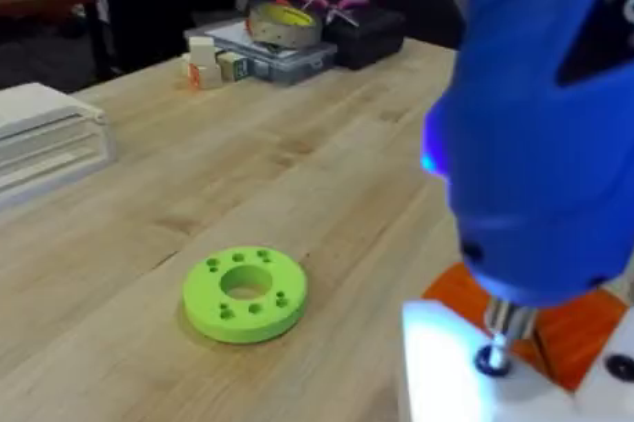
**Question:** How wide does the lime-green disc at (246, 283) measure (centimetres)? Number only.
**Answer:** 9

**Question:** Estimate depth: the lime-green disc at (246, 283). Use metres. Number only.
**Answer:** 0.39

